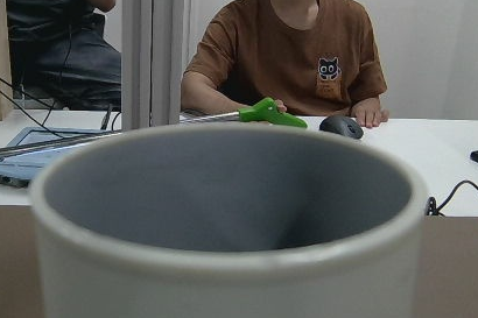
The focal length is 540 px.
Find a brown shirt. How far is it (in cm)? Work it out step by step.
Location: (321, 69)
Edge pixels: (198, 47), (376, 54)
Size in pixels = sqrt((376 - 198)**2 + (54 - 47)**2) = 178 px
Real size ~ 51.0 cm
Distance = focal length * real size / size in pixels = 540 * 51.0 / 178 = 154.7 cm
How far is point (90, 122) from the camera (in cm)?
118.8
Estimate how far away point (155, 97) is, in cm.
56.0
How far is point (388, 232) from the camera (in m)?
0.10
